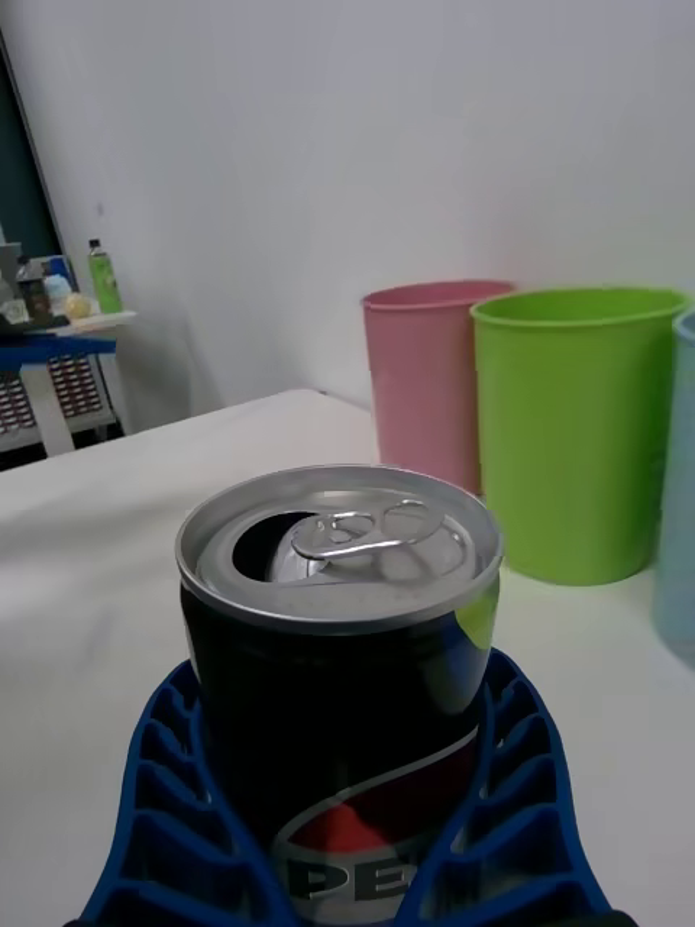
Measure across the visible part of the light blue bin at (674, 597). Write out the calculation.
True span ≈ 22.6 cm
Edge pixels: (674, 320), (674, 652)
Apparent span = 652 − 320 = 332 px
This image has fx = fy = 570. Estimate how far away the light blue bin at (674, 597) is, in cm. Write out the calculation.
Distance from the camera = focal length × true span ÷ apparent span = 570 × 22.6 ÷ 332 = 38.8 cm
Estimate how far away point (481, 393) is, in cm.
47.9
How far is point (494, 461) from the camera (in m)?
0.48
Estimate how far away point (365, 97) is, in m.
0.72
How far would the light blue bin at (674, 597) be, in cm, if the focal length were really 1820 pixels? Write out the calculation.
Distance from the camera = focal length × true span ÷ apparent span = 1820 × 22.6 ÷ 332 = 123.9 cm
